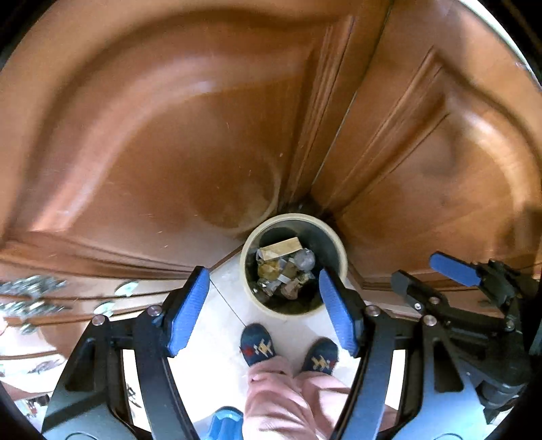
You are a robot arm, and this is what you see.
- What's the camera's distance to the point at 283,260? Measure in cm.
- The depth is 60.4 centimetres.
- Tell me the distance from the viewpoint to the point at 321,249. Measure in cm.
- The point at 321,249 sits about 53.5 centimetres away.
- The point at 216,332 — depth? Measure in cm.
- Roughly 64.5 centimetres from the viewpoint.
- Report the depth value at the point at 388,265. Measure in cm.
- Looks like 38.1 centimetres.
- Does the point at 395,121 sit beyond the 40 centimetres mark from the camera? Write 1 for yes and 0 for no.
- 0
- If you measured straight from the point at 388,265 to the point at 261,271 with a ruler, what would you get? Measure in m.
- That's roughly 0.360 metres.
